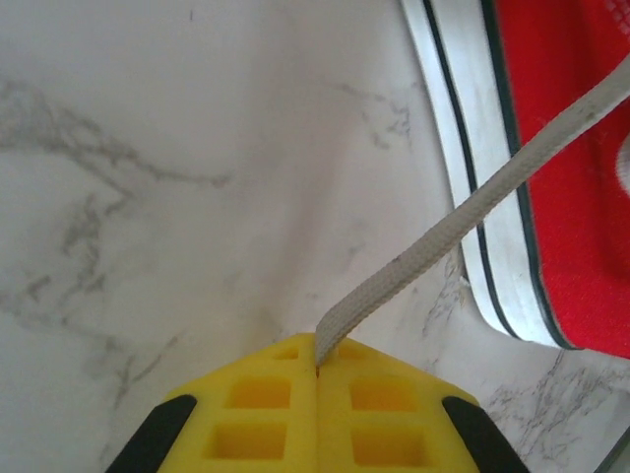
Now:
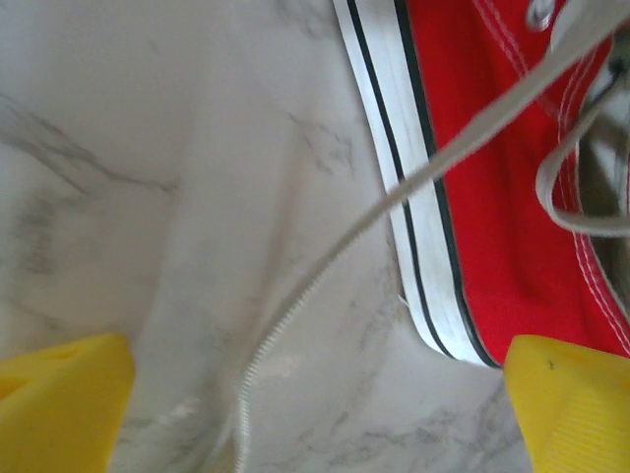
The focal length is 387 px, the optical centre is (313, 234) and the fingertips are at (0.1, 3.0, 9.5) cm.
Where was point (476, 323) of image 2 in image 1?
[553, 306]
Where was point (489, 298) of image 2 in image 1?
[571, 279]
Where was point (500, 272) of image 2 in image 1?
[583, 252]
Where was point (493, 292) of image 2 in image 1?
[574, 273]
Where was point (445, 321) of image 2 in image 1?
[516, 304]
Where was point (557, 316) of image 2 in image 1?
out of view
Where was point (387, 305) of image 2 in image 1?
[449, 288]
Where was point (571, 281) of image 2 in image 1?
out of view
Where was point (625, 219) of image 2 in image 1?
out of view
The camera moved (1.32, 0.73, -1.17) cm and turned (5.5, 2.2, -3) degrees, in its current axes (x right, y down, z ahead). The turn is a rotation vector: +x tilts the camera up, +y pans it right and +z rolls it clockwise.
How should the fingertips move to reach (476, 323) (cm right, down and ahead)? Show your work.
Same point in image 1: (553, 306)
Lens distortion: small
Without the rotation = (553, 306) rotated by (-5.5, -2.2, 3) degrees = (533, 355)
Disparity in x = 533 − 476 = 57 px
Pixels from centre = 533 − 313 = 220 px
Depth = (focal length × move right − pixels from centre × move ahead) / disparity = (387 × 1.32 − 220 × (-1.17)) / 57 = (510.84 − (-257.4)) / 57 = 768.24 / 57 = 13.5 cm
Right of the camera = (x − centre x) × depth / focal length = (476 − 313) × 13.5 / 387 = 5.7 cm
Down from the camera = (y − centre y) × depth / focal length = (323 − 234) × 13.5 / 387 = 3.1 cm
Offset = (right, down, depth) − fingertips = (5.7, 3.1, 13.5) − (0.1, 3.0, 9.5) = (5.6, 0.1, 4.0) cm
Between the fingers? no
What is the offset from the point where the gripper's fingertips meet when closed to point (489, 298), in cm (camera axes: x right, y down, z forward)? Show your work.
Same point in image 1: (571, 279)
Lens distortion: small
Without the rotation = (571, 279) rotated by (-5.5, -2.2, 3) degrees = (551, 329)
Disparity in x = 551 − 489 = 62 px
Pixels from centre = 551 − 313 = 238 px
Depth = (focal length × move right − pixels from centre × move ahead) / disparity = (387 × 1.32 − 238 × (-1.17)) / 62 = (510.84 − (-278.46)) / 62 = 789.3 / 62 = 12.7 cm
Right of the camera = (x − centre x) × depth / focal length = (489 − 313) × 12.7 / 387 = 5.8 cm
Down from the camera = (y − centre y) × depth / focal length = (298 − 234) × 12.7 / 387 = 2.1 cm
Offset = (right, down, depth) − fingertips = (5.8, 2.1, 12.7) − (0.1, 3.0, 9.5) = (5.7, -0.9, 3.2) cm
Between the fingers? no
